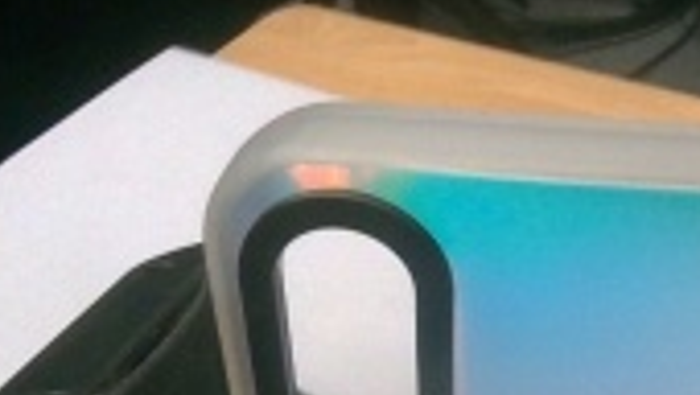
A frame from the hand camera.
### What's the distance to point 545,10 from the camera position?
68.0 inches.

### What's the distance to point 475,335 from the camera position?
2.9 inches.

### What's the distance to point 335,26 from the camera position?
23.2 inches.

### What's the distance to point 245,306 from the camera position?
3.0 inches.

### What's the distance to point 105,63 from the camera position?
50.9 inches.

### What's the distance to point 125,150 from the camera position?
19.6 inches.

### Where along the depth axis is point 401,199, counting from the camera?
2.7 inches.

